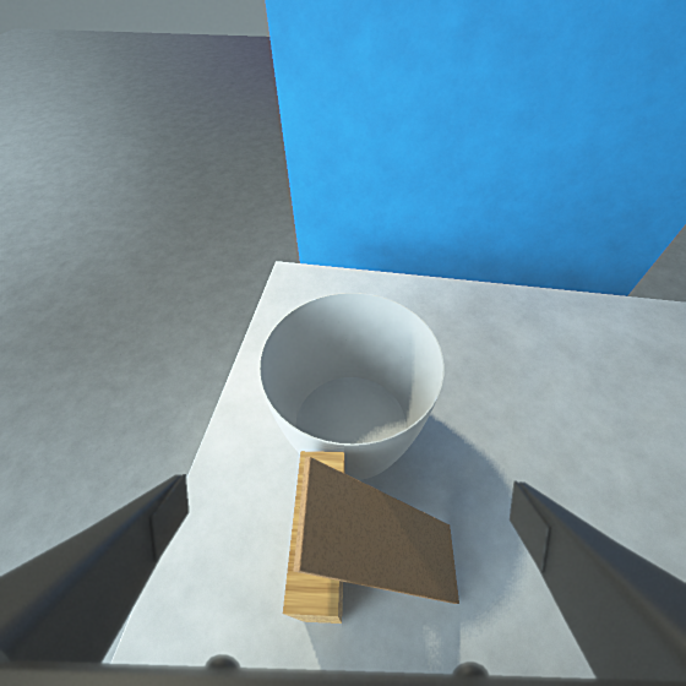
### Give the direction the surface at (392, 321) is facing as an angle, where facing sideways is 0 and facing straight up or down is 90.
3°

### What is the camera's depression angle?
52°

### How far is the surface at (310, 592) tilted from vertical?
90°

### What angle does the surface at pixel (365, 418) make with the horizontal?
0°

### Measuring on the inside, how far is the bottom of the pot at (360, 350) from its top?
161 mm

